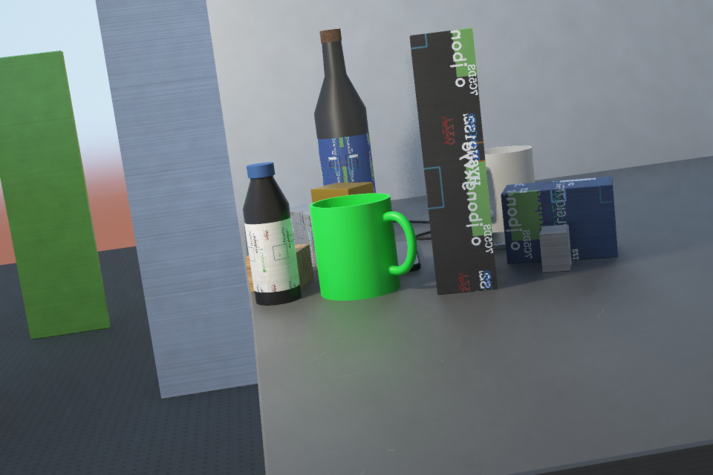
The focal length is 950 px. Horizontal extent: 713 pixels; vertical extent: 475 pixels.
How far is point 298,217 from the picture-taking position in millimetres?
1226

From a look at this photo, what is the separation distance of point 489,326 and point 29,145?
10.014 feet

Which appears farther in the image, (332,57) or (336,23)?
(336,23)

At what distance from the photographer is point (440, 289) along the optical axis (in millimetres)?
996

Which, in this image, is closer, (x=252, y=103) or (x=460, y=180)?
(x=460, y=180)

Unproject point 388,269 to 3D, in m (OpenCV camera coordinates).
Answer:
(0.035, 0.035, 1.027)

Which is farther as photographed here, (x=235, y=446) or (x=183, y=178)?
(x=183, y=178)

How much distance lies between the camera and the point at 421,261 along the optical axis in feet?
3.841

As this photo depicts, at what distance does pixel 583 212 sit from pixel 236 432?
159.5 cm

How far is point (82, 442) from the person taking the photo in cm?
251.8

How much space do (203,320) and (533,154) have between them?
134.4 cm

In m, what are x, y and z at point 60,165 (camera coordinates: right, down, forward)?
(-1.125, -0.275, 3.591)

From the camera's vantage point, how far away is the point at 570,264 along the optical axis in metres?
1.031

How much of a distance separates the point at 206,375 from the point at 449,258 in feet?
6.303

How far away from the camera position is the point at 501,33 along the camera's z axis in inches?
66.65

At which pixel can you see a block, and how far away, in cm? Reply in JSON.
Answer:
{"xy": [555, 249], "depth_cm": 102.7}

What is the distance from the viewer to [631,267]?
1.013m

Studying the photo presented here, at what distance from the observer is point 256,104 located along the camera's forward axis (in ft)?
5.437
